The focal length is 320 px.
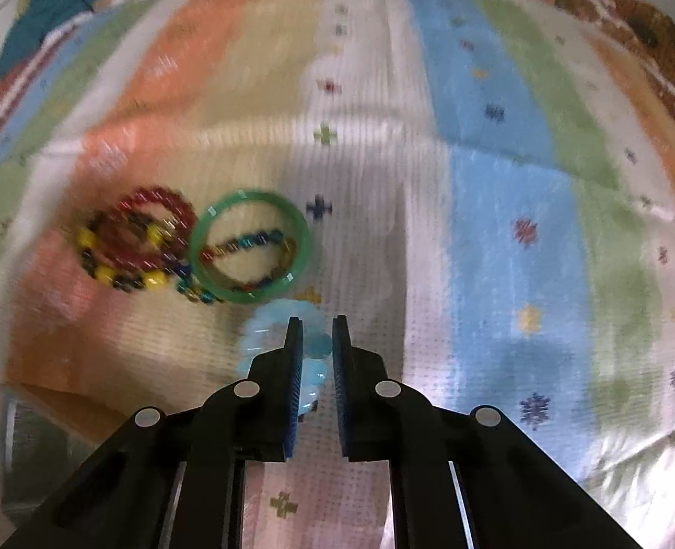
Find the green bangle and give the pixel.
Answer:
(251, 248)

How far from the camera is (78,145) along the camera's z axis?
21.5cm

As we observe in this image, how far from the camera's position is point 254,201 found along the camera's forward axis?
197 millimetres

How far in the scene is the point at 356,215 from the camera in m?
0.191

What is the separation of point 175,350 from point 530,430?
0.214 m

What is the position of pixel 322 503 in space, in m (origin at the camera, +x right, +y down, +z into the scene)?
(-0.006, 0.118, 0.134)

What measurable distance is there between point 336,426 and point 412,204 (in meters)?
0.136

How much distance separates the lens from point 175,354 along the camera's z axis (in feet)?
0.548

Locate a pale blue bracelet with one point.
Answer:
(266, 329)

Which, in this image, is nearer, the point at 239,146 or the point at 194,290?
the point at 194,290

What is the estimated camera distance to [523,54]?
26.5 centimetres

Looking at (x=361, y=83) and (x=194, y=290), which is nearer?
(x=194, y=290)

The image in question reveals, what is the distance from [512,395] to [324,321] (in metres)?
0.118

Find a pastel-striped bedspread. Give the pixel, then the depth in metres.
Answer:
(507,172), 0.199 metres

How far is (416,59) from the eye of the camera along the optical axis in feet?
0.805

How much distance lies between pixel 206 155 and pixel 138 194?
0.194ft

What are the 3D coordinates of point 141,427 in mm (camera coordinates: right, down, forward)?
(-46, 37, 59)

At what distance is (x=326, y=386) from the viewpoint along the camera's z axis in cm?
15.9

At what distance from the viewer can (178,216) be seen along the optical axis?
7.64 inches

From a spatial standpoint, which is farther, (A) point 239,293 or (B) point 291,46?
(B) point 291,46
